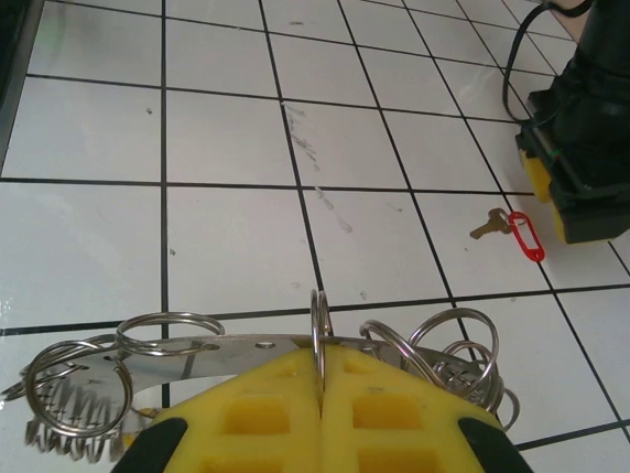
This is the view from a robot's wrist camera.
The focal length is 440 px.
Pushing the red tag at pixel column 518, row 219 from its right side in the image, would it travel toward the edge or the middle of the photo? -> the middle
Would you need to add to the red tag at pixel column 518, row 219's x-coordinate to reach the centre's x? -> no
